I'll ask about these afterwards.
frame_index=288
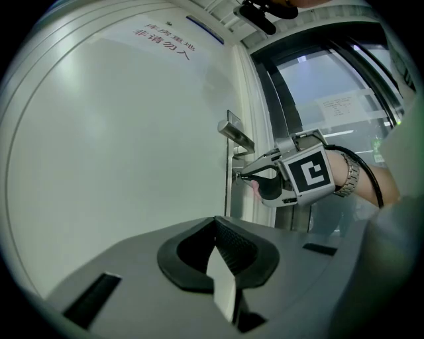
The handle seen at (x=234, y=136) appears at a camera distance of 17 centimetres.
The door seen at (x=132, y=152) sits 12 centimetres from the camera.
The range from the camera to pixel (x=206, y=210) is 19 centimetres.
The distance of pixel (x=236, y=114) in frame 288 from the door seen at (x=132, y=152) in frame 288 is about 32 centimetres.
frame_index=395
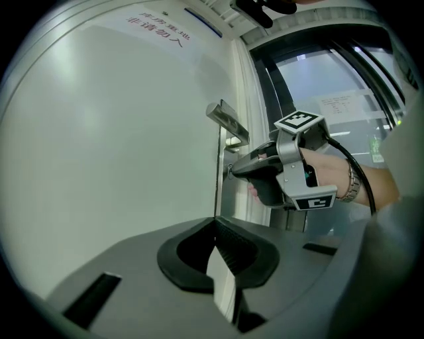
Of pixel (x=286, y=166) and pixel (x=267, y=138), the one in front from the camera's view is pixel (x=286, y=166).
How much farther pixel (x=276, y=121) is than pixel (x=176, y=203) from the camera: 35 centimetres.
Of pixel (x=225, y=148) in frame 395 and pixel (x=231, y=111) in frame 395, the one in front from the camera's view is pixel (x=225, y=148) in frame 395.
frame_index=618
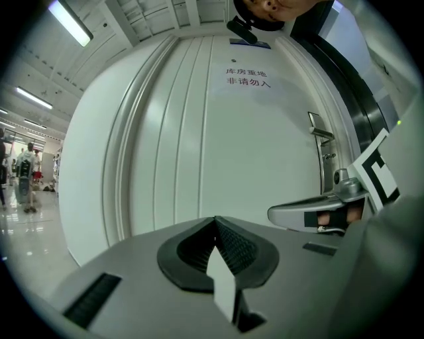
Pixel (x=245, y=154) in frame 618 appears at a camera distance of 29 centimetres.
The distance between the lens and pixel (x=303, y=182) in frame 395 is 9 centimetres.
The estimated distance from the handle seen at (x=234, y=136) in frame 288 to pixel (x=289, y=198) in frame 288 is 14 centimetres.
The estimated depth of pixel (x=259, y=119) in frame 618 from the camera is 30 centimetres.
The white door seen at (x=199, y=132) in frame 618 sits 31 centimetres from the camera.
